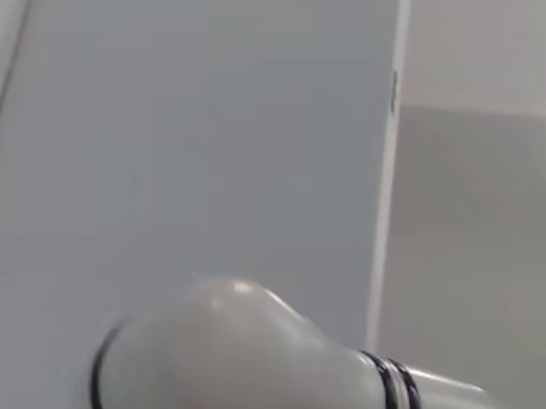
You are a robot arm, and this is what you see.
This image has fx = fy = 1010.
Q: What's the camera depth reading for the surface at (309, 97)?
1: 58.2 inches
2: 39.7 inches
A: 2
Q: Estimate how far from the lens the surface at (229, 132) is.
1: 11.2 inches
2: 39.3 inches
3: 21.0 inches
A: 2
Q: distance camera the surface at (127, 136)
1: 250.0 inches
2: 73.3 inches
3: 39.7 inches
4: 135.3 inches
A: 3
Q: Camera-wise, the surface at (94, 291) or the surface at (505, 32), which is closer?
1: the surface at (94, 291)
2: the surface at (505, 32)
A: 1
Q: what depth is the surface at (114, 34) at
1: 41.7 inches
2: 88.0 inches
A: 1
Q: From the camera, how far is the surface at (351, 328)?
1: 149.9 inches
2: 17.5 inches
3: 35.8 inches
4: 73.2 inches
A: 3
